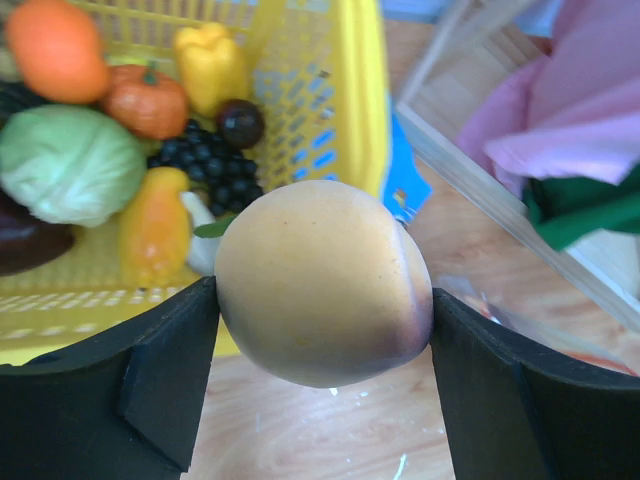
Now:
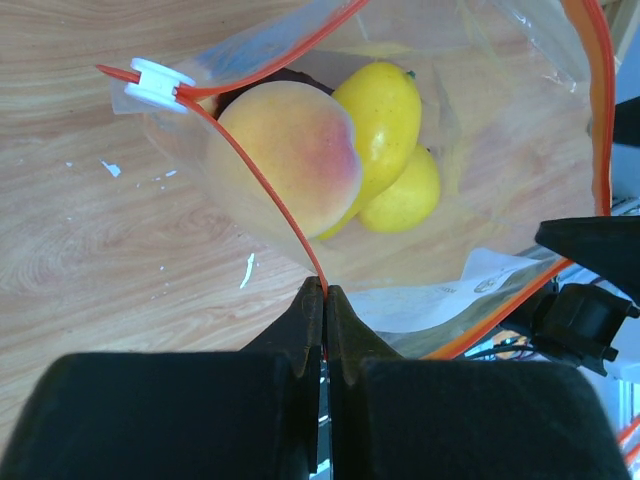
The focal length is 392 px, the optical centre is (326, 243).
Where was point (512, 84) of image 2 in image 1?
[585, 334]
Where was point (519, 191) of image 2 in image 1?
hidden
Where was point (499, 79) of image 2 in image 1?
[575, 330]
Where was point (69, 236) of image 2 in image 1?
[301, 433]
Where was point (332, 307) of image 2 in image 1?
on the gripper
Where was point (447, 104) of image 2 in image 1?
hidden
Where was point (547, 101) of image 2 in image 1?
[613, 346]
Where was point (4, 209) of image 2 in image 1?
[273, 413]
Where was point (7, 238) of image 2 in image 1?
[269, 431]
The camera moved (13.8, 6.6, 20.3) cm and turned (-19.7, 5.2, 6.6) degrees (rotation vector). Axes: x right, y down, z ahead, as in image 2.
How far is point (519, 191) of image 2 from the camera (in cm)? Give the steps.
In image 1: hidden, so can't triangulate
Depth ~ 49.2 cm
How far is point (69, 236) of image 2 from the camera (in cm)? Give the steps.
In image 1: (301, 433)
Lens distortion: small
Without the rotation = (301, 433) rotated by (19.7, -5.2, -6.6) degrees = (282, 290)
Disparity in x = 282 - 69 = 213 px
Pixels from centre = 282 - 326 = -44 px
Depth = (focal length * move right - pixels from centre * move ahead) / disparity = (392 * 13.8 - (-44) * 20.3) / 213 = (5409.6 - (-893.2)) / 213 = 6302.8 / 213 = 29.6 cm
